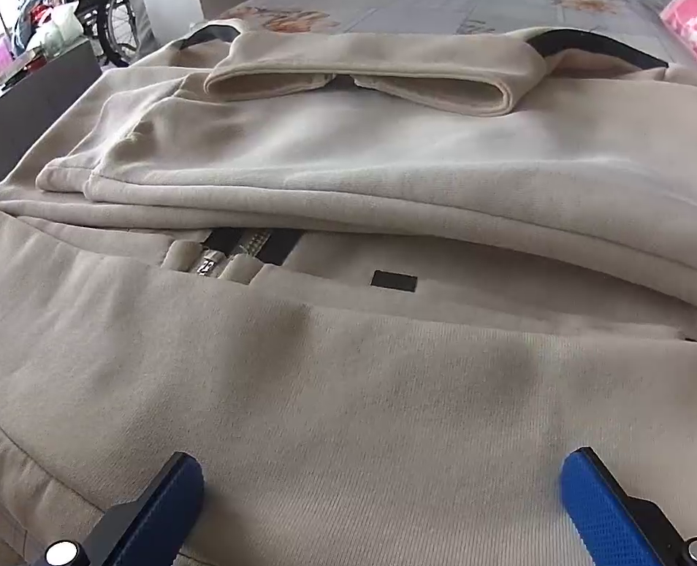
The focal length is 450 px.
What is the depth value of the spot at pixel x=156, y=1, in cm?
About 138.9 cm
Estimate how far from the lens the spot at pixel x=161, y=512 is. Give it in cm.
About 8.2 cm
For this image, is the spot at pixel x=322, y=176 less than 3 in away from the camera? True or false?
False
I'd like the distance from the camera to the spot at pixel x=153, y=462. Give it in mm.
About 110 mm
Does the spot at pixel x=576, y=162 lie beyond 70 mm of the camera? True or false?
True
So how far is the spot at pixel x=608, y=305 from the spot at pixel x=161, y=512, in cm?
About 14.5 cm
